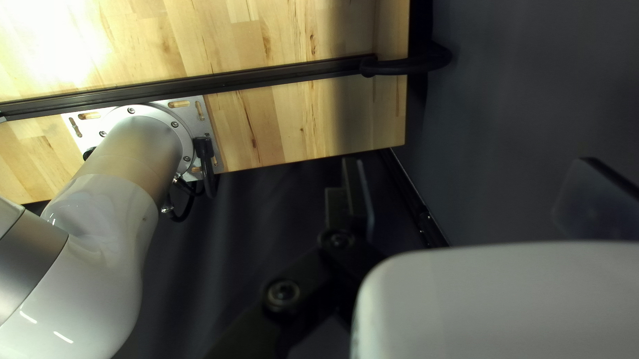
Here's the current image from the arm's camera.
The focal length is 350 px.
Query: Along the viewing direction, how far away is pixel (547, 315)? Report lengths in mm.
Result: Approximately 63mm.
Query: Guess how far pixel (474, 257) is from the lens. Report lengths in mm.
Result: Roughly 76mm from the viewpoint.
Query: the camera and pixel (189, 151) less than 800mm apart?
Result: Yes.
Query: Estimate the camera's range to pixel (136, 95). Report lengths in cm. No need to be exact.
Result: Its depth is about 46cm.
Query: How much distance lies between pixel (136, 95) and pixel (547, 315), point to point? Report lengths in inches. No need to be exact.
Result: roughly 20in
